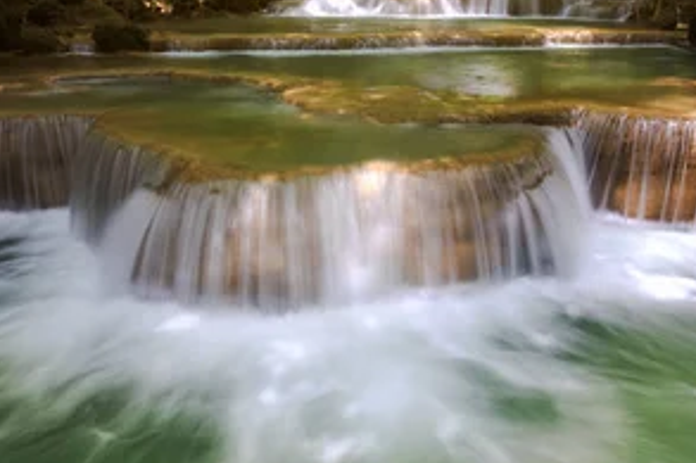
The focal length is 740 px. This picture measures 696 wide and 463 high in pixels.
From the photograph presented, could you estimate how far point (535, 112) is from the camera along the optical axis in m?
7.20

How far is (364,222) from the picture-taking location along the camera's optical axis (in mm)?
5308

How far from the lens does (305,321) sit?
5300mm

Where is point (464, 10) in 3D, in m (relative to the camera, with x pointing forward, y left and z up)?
(20.11, -3.15, 5.91)

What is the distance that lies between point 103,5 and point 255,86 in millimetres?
9585

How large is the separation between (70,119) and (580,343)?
5.33 meters

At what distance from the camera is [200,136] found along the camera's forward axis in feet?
20.9

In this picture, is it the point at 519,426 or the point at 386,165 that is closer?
the point at 519,426

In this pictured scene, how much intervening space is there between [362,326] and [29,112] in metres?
4.46

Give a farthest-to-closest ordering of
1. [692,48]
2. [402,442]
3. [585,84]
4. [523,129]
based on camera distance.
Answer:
1. [692,48]
2. [585,84]
3. [523,129]
4. [402,442]

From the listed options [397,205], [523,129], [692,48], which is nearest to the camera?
[397,205]

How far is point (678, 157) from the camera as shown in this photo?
6779 mm

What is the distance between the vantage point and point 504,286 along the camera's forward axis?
18.9 feet

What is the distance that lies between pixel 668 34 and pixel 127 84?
10335mm

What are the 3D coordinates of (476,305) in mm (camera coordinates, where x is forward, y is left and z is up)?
(5514, -970, -559)

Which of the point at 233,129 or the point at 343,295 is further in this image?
the point at 233,129

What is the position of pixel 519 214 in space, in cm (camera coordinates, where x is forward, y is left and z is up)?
(579, -135, 12)

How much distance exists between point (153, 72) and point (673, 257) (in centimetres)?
698

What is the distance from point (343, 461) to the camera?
13.0ft

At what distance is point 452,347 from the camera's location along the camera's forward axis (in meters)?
5.01

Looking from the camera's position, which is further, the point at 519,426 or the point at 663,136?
the point at 663,136

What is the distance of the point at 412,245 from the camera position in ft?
17.9

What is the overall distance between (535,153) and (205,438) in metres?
3.51
